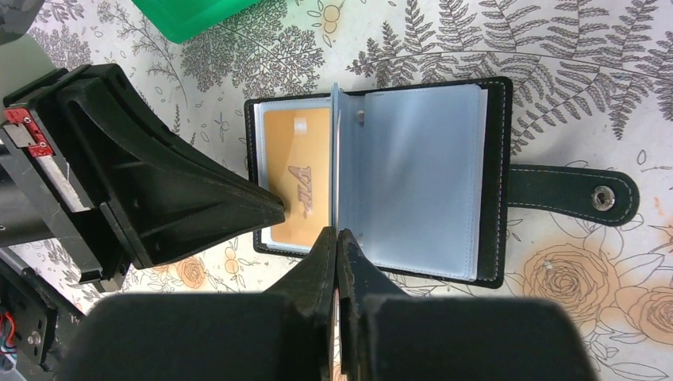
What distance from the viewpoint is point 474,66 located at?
176mm

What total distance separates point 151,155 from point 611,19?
219 mm

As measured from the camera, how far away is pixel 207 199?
191 millimetres

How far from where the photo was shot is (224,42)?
0.782 feet

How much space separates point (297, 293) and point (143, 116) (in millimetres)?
147

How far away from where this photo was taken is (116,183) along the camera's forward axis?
161 mm

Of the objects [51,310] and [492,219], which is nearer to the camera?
[492,219]

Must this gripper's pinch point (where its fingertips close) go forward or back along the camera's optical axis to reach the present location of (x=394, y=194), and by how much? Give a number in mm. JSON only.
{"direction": "forward", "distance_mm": 44}

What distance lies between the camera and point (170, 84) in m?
0.263

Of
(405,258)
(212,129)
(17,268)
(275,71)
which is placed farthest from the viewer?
(17,268)

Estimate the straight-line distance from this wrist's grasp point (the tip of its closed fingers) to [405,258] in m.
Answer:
0.062

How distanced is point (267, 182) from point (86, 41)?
0.231 metres

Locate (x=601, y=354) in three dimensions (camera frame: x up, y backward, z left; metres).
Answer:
(-0.078, -0.165, -0.127)

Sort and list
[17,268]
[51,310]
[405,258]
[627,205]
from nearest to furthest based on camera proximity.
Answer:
[627,205] → [405,258] → [51,310] → [17,268]

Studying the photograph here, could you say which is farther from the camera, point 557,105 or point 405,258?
point 405,258

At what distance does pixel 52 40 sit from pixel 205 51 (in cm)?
19.2

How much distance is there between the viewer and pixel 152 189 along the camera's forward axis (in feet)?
0.584

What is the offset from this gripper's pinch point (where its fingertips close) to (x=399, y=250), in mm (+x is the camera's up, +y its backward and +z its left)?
(-14, -46, -35)

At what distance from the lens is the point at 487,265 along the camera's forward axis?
0.175 metres

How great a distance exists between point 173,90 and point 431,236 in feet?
0.717

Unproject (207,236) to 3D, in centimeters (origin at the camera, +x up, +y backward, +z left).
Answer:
(-2.5, -20.2, 7.8)

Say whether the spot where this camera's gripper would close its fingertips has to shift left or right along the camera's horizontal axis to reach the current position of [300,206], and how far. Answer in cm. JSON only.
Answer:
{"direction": "left", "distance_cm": 2.4}

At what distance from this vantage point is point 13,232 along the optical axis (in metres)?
0.161

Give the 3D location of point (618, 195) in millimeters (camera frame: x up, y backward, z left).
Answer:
(-1, -154, -126)

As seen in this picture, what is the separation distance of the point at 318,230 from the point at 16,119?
0.477 feet

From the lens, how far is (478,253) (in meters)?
0.177

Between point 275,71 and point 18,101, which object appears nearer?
point 18,101
